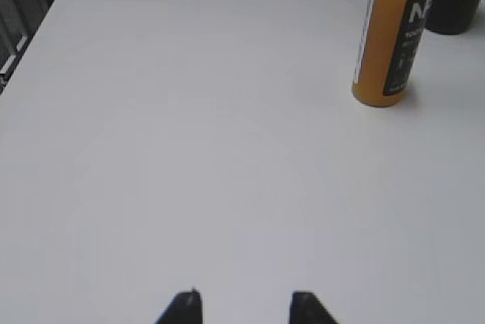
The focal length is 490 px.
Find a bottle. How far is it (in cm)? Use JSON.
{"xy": [399, 4], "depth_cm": 38.2}
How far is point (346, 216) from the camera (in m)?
0.382
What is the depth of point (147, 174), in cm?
42.3
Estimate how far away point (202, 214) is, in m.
0.391
